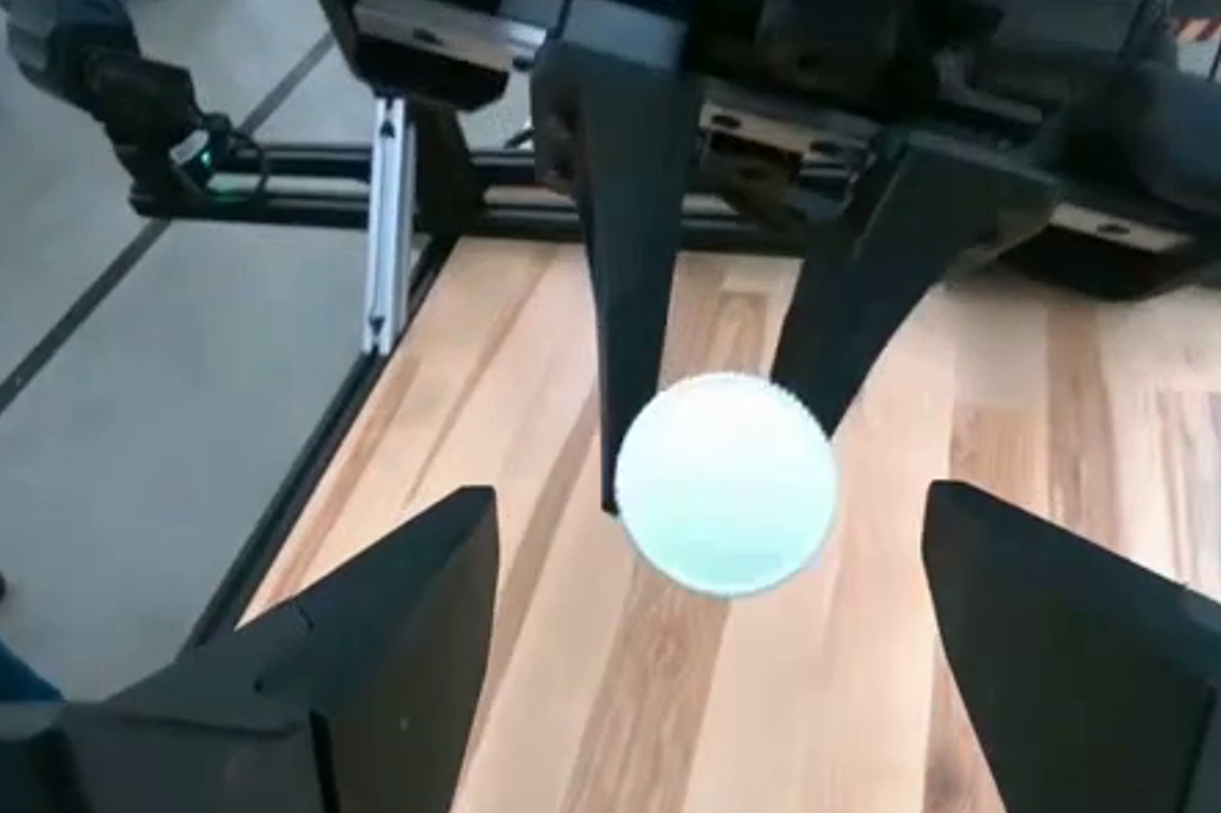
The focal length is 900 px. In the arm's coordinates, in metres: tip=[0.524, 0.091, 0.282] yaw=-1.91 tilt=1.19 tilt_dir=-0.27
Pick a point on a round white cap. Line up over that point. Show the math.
Round white cap: pixel (726, 489)
Spot straight below the gripper: (703, 515)
Offset right in the image ≈ 0.002 m
Offset up in the image ≈ 0.002 m
Image right, in the arm's axes = (cos(yaw), sin(yaw)) = (cos(-1.91), sin(-1.91)) = (-0.333, -0.943)
Image up, in the arm's axes = (-sin(yaw), cos(yaw)) = (0.943, -0.333)
Move = offset right × image right + offset up × image up = 0.002 × (-0.333, -0.943) + 0.002 × (0.943, -0.333) = (0.001, -0.003) m
Target = tip + move = (0.524, 0.091) + (0.001, -0.003) = (0.525, 0.088) m
Length of the move = √(0.001² + (-0.003)²) = 0.003 m
Lined up before moving (within 0.02 m)? 0.003 < 0.02, so yes
